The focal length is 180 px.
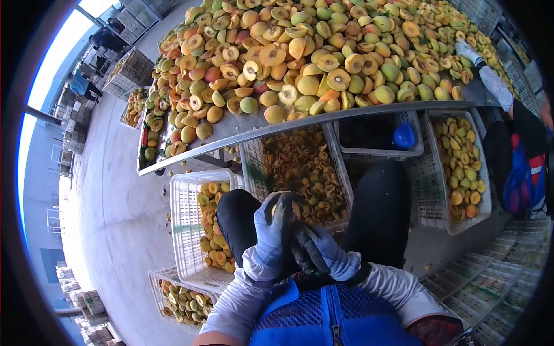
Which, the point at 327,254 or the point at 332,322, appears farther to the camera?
the point at 327,254

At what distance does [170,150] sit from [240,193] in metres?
0.33

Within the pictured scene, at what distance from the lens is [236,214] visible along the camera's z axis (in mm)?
442

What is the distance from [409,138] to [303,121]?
42.3 cm

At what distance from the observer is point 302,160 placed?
2.671 ft

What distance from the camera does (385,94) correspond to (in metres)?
0.40

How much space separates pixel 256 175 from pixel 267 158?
0.17m

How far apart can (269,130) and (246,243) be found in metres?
0.30

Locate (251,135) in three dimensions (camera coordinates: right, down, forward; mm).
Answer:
(-101, -110, 462)

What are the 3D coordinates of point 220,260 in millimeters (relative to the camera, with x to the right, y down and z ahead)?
(-368, 451, 825)

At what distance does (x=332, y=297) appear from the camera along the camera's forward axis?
220 millimetres

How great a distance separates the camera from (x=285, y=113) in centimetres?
49.5

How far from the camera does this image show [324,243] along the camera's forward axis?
0.27 m

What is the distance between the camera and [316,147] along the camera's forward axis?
33.00 inches

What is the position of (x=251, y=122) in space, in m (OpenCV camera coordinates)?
(-0.119, -0.165, 0.526)

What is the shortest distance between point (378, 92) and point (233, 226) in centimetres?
53.3

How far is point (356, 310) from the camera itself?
19.4cm

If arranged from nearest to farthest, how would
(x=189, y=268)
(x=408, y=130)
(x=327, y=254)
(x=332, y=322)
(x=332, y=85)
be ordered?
(x=332, y=322) → (x=327, y=254) → (x=332, y=85) → (x=408, y=130) → (x=189, y=268)

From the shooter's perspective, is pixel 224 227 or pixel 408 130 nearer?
pixel 224 227

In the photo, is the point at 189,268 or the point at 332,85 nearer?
the point at 332,85

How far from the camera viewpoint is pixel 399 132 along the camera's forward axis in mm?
567

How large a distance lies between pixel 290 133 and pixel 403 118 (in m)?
0.57

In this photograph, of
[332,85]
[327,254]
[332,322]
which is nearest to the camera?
[332,322]
